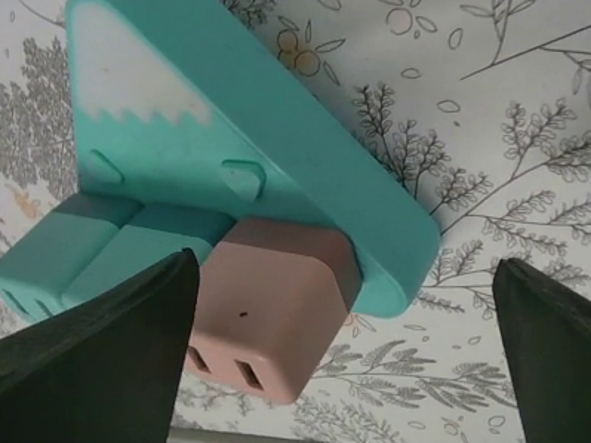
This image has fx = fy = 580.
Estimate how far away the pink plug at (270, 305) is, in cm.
16.0
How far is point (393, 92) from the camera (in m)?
0.184
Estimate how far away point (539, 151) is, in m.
0.170
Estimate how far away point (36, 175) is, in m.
0.307
